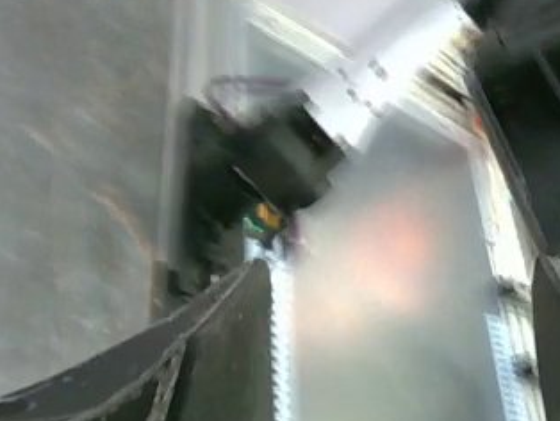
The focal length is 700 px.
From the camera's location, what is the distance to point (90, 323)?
53.1cm

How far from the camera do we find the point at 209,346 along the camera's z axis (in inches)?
4.33

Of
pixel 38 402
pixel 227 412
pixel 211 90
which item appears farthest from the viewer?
pixel 211 90

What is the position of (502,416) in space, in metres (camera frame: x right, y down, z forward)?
(0.257, 0.241, 0.793)

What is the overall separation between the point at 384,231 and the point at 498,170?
0.328 m

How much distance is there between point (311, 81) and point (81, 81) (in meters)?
0.197

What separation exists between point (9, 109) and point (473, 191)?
63.2cm

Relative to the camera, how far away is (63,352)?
0.511 metres

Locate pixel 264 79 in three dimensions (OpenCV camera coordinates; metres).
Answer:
(-0.015, -0.143, 0.772)

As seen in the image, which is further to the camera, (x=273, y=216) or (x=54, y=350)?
(x=273, y=216)

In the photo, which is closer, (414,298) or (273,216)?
(273,216)

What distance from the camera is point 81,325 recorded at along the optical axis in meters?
0.525

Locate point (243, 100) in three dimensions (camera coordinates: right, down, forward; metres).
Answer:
(-0.036, -0.113, 0.734)

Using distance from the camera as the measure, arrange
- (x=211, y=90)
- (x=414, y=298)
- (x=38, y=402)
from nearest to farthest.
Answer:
(x=38, y=402) → (x=211, y=90) → (x=414, y=298)

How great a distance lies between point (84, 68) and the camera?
0.622m

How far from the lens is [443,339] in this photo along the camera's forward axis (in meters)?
0.784

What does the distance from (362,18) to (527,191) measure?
767 mm

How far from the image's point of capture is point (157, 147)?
638 mm

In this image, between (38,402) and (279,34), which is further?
(279,34)

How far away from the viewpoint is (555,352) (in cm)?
11.4

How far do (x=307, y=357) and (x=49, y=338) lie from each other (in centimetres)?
23.1

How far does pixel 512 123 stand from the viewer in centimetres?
18.3

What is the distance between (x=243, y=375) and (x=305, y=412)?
51.1cm
